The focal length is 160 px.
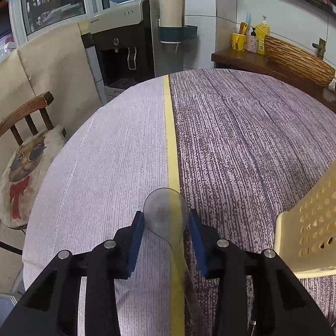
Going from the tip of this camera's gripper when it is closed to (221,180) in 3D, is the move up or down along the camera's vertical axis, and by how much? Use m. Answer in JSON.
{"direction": "up", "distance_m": 0.028}

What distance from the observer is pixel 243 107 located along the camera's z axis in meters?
0.225

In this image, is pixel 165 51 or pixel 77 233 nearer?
pixel 77 233

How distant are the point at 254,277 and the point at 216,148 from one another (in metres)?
0.138

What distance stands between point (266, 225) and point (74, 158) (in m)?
0.222

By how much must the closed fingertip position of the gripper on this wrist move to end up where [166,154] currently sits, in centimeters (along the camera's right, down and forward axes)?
(0.0, -5.4, 3.8)

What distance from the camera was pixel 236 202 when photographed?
0.131 meters

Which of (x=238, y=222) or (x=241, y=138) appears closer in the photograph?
(x=238, y=222)

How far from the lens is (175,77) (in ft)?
0.989

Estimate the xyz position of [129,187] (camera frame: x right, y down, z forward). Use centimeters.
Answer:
(-3.7, 1.8, 14.6)

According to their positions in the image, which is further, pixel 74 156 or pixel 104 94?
pixel 104 94

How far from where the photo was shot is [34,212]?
130 millimetres

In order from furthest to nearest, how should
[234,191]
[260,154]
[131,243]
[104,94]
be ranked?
[104,94] > [260,154] > [234,191] > [131,243]

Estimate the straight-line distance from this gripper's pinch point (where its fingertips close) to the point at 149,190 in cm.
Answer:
2.8

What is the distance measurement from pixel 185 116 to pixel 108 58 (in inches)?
25.59

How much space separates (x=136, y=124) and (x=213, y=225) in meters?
0.154

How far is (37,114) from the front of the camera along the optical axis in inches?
16.09

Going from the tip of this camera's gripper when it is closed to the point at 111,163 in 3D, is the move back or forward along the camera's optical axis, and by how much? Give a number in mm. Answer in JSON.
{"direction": "forward", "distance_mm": 35}

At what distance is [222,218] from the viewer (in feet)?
0.404

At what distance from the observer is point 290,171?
0.482ft

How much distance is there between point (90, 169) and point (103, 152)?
0.084 ft

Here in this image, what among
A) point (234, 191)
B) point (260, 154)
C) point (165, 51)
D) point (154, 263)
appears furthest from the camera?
point (165, 51)

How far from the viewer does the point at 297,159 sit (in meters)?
0.156

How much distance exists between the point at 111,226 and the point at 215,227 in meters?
0.088

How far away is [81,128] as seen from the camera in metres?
0.211

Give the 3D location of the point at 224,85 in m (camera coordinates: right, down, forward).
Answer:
(0.116, -0.171, 0.279)

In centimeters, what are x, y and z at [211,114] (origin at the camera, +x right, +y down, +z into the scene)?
(6.2, -7.7, 21.1)
